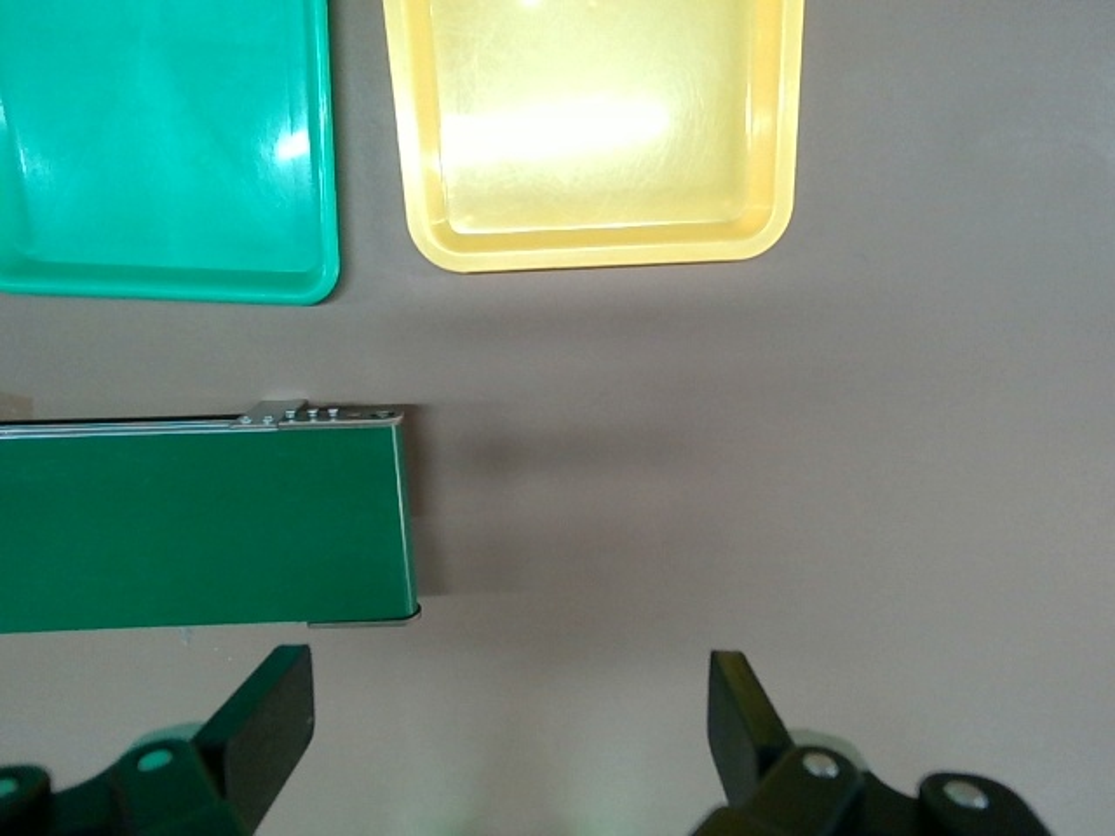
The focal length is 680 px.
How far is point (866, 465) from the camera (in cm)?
55.1
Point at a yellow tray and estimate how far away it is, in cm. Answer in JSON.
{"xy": [579, 131], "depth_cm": 46.7}
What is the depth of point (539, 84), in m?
0.456
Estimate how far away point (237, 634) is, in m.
0.578
